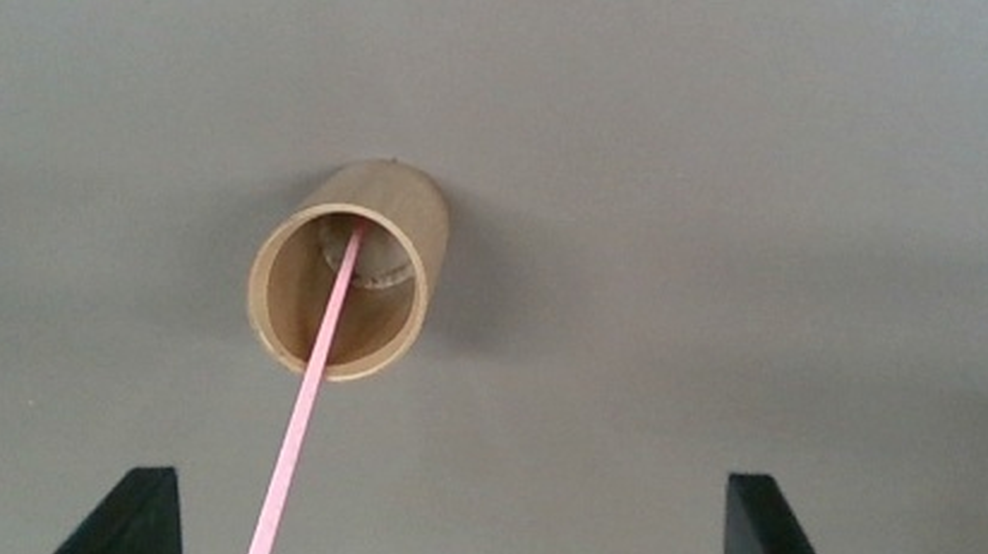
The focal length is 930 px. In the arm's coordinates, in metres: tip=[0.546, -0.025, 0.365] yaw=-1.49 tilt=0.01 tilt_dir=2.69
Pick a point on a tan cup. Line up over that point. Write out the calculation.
Tan cup: at (387, 193)
Going straight down, the gripper lands at: (503, 177)
Error right in the image ≈ -0.055 m
Error up in the image ≈ 0.003 m
Image right, in the arm's axes = (cos(yaw), sin(yaw)) = (cos(-1.49), sin(-1.49)) = (0.081, -0.997)
Image up, in the arm's axes = (-sin(yaw), cos(yaw)) = (0.997, 0.081)
Move = error right · image right + error up · image up = -0.055 · (0.081, -0.997) + 0.003 · (0.997, 0.081) = (-0.001, 0.055) m
New position = tip + move = (0.546, -0.025) + (-0.001, 0.055) = (0.545, 0.030) m
Distance to move = √((-0.001)² + 0.055²) = 0.055 m
Already lined up (within 0.02 m)? 0.055 ≥ 0.02, so no
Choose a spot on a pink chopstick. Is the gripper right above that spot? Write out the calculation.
Pink chopstick: at (274, 500)
Going straight down, the gripper lands at: (503, 177)
Error right in the image ≈ -0.087 m
Error up in the image ≈ -0.100 m
Image right, in the arm's axes = (cos(yaw), sin(yaw)) = (cos(-1.49), sin(-1.49)) = (0.081, -0.997)
Image up, in the arm's axes = (-sin(yaw), cos(yaw)) = (0.997, 0.081)
Move = error right · image right + error up · image up = -0.087 · (0.081, -0.997) + (-0.100) · (0.997, 0.081) = (-0.107, 0.079) m
New position = tip + move = (0.546, -0.025) + (-0.107, 0.079) = (0.439, 0.054) m
Distance to move = √((-0.107)² + 0.079²) = 0.133 m
Lined up (within 0.02 m)? 0.133 ≥ 0.02, so no
